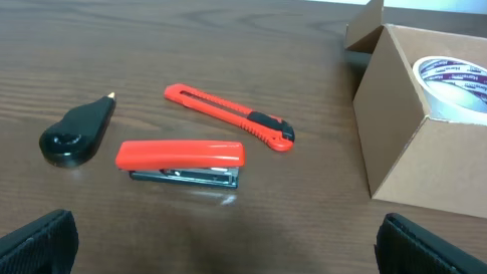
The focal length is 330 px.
### From the camera's spot, on which side of the red stapler at column 177, row 161 should I tell someone to look for the red box cutter at column 268, row 127, left or right?
(a) left
(b) right
b

### To put the red box cutter at column 268, row 127 on the opposite side of the red stapler at column 177, row 161 in the camera's view, should it be moved right or left?
(a) right
(b) left
b

